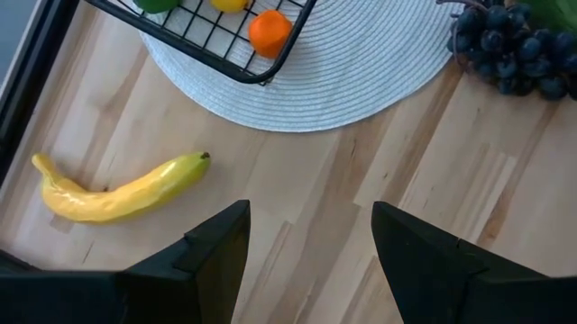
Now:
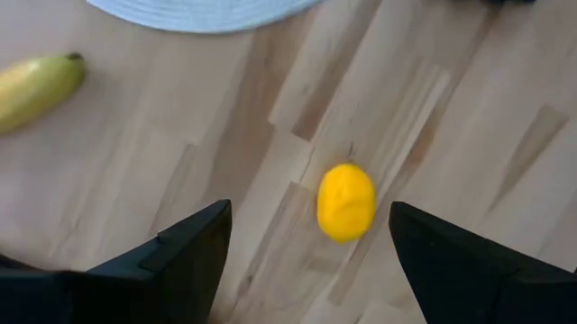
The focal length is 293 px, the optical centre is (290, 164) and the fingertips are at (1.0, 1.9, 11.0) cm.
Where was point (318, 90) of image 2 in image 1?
[397, 175]
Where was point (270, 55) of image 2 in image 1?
[355, 148]
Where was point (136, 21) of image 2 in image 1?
[247, 125]
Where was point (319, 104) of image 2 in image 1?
[398, 188]
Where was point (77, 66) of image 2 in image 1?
[205, 163]
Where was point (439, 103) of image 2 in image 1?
[508, 185]
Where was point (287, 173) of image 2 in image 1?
[369, 247]
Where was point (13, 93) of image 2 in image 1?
[160, 186]
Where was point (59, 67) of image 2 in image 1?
[194, 165]
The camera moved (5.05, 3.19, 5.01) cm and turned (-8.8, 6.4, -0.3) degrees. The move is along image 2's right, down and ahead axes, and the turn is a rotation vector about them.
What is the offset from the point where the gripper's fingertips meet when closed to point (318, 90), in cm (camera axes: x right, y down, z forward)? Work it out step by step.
Same point in image 1: (397, 175)
Lens distortion: small
With the camera's turn undone = (397, 175) rotated by (8.8, -6.4, 0.3) degrees = (362, 131)
Disparity in x = 362 − 318 = 44 px
Pixels from centre = 362 − 290 = 72 px
Depth = (focal length × move right − pixels from centre × move ahead) / disparity = (293 × 5.05 − 72 × 5.01) / 44 = (1479.65 − 360.72) / 44 = 1118.93 / 44 = 25.4 cm
Right of the camera = (x − centre x) × depth / focal length = (318 − 290) × 25.4 / 293 = 2.4 cm
Down from the camera = (y − centre y) × depth / focal length = (90 − 164) × 25.4 / 293 = -6.4 cm
Offset = (right, down, depth) − fingertips = (2.4, -6.4, 25.4) − (1.0, 1.9, 11.0) = (1.4, -8.3, 14.4) cm
Between the fingers? no
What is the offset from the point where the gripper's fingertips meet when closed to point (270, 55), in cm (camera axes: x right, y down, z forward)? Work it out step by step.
Same point in image 1: (355, 148)
Lens distortion: small
With the camera's turn undone = (355, 148) rotated by (8.8, -6.4, 0.3) degrees = (322, 103)
Disparity in x = 322 − 270 = 52 px
Pixels from centre = 322 − 290 = 32 px
Depth = (focal length × move right − pixels from centre × move ahead) / disparity = (293 × 5.05 − 32 × 5.01) / 52 = (1479.65 − 160.32) / 52 = 1319.33 / 52 = 25.4 cm
Right of the camera = (x − centre x) × depth / focal length = (270 − 290) × 25.4 / 293 = -1.7 cm
Down from the camera = (y − centre y) × depth / focal length = (55 − 164) × 25.4 / 293 = -9.4 cm
Offset = (right, down, depth) − fingertips = (-1.7, -9.4, 25.4) − (1.0, 1.9, 11.0) = (-2.7, -11.3, 14.4) cm
Between the fingers? no
